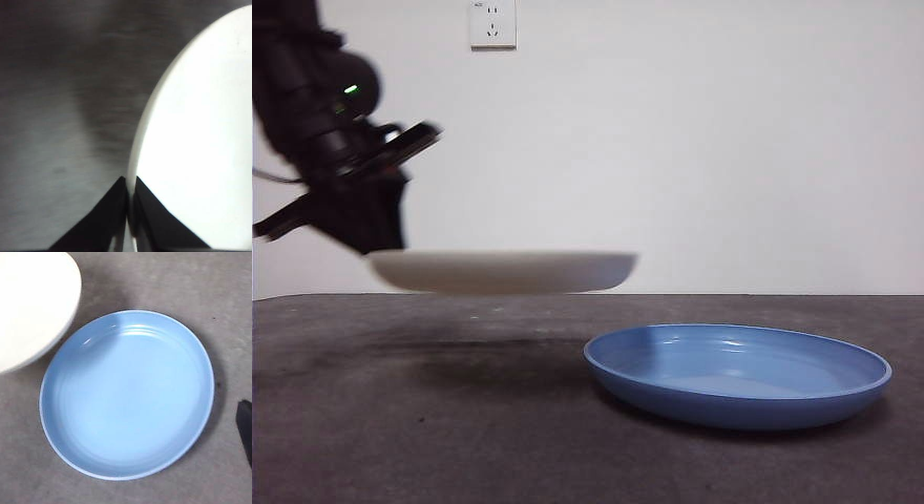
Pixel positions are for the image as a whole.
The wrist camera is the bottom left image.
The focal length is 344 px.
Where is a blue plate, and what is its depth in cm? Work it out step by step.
Pixel: (128, 393)
Edge pixels: (76, 468), (179, 322)
Span in the image = sqrt((179 - 76)^2 + (468 - 322)^2) = 179 px
Physical span: about 19.4 cm
Depth = focal length * physical span / span in the image = 344 * 19.4 / 179 = 37.3 cm
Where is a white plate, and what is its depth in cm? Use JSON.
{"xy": [5, 309], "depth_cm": 44.8}
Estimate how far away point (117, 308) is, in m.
0.473
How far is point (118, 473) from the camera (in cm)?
33.7
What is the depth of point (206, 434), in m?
0.354
